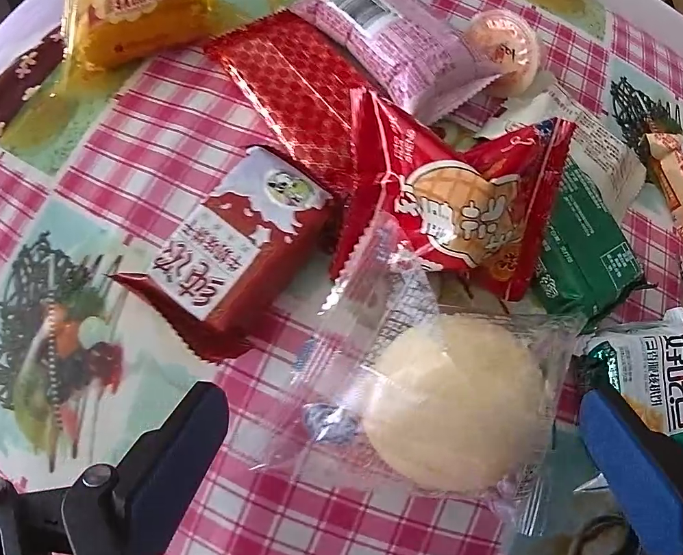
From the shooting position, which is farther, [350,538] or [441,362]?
[350,538]

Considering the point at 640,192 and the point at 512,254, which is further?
the point at 640,192

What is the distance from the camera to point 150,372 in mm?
147

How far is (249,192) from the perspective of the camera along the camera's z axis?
0.145 meters

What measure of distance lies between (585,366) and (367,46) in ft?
0.563

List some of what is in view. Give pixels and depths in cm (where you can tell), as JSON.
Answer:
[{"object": "clear wrapper", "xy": [458, 406]}, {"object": "yellow packet", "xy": [143, 1], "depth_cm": 16.0}, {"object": "dark red packet", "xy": [239, 247], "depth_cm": 13.9}, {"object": "red waffle packet", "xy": [458, 213], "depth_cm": 12.1}, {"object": "pink packet", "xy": [396, 35], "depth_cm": 17.0}]

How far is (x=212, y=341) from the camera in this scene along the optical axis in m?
0.129

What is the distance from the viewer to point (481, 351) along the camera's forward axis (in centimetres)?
11.0

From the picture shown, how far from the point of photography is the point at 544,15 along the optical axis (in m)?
0.221

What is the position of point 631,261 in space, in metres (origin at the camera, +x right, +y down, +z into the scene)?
(0.120, -0.006, 0.145)

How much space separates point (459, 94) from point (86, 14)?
0.195m

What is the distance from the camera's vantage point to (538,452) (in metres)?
0.107

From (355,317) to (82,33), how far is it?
0.197 m

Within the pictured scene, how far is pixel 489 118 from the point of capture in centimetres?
19.2

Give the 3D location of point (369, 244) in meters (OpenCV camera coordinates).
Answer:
(0.009, -0.010, 0.129)

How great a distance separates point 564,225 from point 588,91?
0.423 feet

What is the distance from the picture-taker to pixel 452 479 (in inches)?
4.36

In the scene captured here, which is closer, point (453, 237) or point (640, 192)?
point (453, 237)
